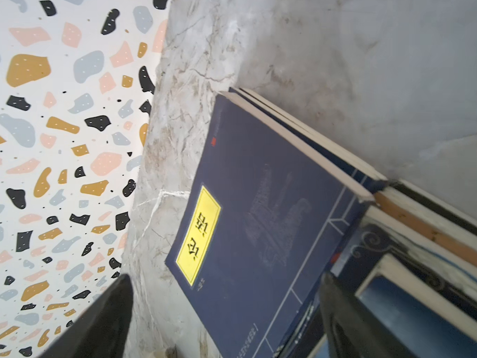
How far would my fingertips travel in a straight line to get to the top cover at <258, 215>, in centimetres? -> approx. 6.7 cm
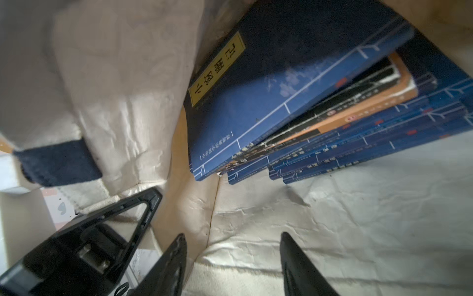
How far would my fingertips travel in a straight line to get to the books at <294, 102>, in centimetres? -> approx. 9.6 cm
